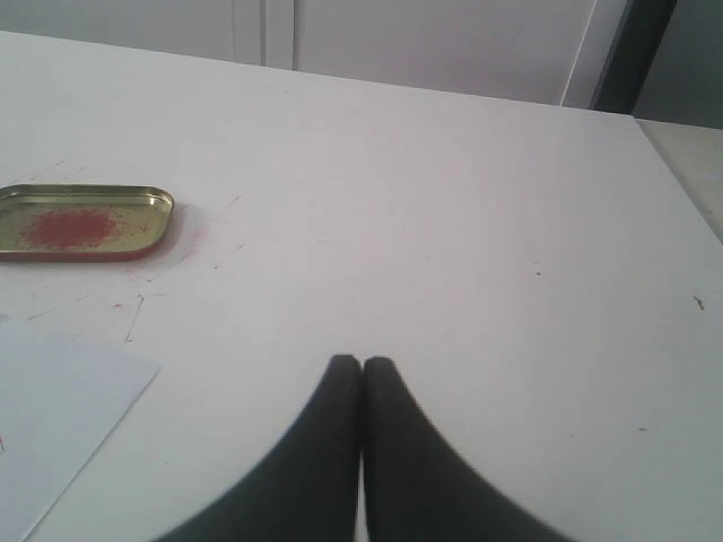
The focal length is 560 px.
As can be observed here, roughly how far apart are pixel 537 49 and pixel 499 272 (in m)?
0.53

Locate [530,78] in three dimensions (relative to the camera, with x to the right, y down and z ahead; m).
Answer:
(0.254, -0.254, 0.838)

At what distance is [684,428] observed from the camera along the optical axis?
1.014 feet

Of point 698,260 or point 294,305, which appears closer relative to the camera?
point 294,305

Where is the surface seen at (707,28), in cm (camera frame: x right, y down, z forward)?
(46.8, -29.6, 75.7)

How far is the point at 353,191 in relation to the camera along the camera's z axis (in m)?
0.48

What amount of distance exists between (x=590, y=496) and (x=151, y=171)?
0.40 m

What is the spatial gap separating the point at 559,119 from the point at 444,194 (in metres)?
0.24

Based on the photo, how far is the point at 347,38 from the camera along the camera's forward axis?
2.742ft

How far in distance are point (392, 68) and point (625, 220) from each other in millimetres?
481

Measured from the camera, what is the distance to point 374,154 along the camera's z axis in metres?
0.54

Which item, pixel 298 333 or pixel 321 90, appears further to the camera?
pixel 321 90

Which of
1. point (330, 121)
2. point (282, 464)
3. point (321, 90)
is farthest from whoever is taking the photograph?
point (321, 90)

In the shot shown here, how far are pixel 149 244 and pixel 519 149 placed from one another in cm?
37.7

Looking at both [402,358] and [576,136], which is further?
[576,136]

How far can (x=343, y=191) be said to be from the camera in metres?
0.48

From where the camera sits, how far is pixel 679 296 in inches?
15.90

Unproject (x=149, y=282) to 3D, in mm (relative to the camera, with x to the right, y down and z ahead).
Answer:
(-137, 23, 365)

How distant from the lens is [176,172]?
48.0 cm

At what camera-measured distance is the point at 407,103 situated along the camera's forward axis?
649mm

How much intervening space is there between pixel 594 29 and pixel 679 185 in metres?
0.34

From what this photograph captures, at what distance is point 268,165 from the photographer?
50.5cm

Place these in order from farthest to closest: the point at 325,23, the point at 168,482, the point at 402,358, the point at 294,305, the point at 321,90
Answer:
the point at 325,23
the point at 321,90
the point at 294,305
the point at 402,358
the point at 168,482
